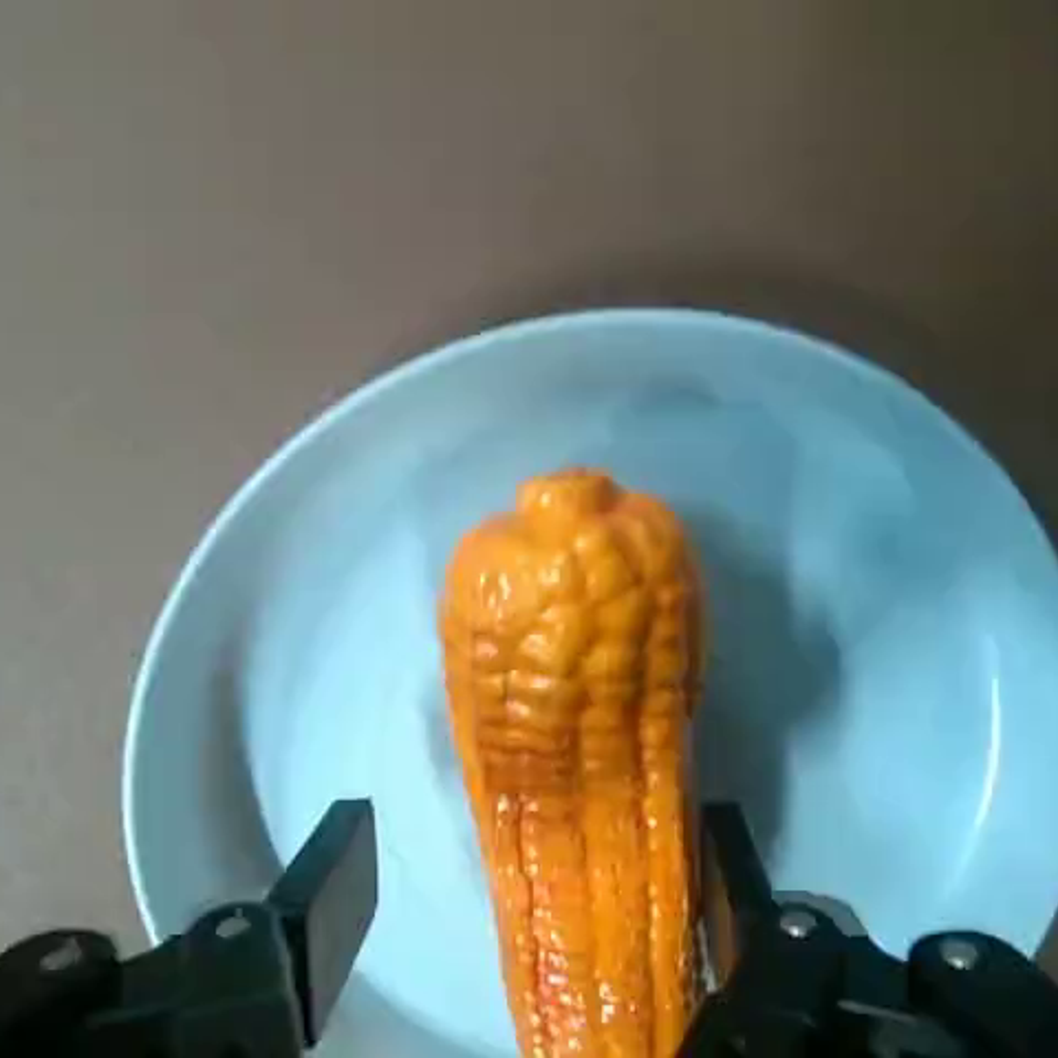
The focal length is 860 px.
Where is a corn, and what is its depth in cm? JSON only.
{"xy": [569, 611], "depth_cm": 11.8}
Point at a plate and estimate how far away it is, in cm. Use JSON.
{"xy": [898, 721], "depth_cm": 18.3}
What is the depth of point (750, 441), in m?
0.16
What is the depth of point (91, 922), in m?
0.18
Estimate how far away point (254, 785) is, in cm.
17.2
